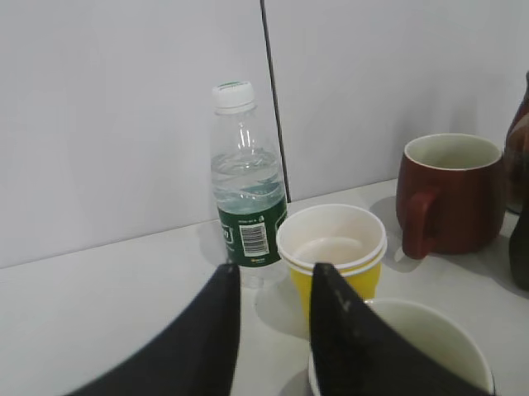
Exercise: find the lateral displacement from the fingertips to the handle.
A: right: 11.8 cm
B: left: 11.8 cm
A: right: 11.8 cm
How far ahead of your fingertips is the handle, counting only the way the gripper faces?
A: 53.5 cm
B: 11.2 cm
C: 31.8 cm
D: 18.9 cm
D: 18.9 cm
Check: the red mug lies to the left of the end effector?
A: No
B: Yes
A: No
